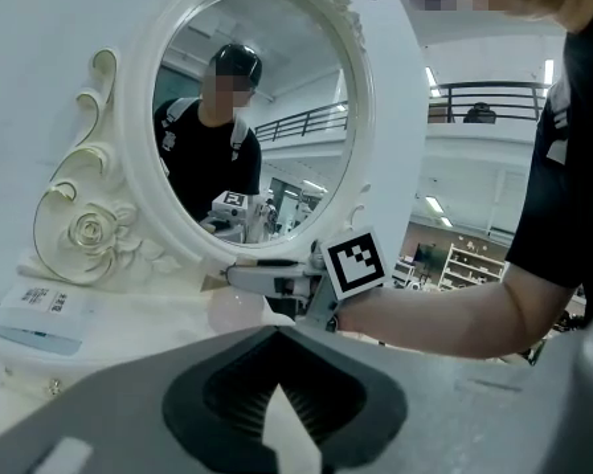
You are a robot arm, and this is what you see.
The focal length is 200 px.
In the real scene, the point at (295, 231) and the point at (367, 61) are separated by 48 cm, point to point.
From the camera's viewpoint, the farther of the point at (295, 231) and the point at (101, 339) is the point at (295, 231).
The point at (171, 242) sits 25 cm from the camera.
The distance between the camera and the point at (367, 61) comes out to 40 cm.
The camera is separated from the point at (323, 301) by 22 cm.
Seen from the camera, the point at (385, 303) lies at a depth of 22 cm.
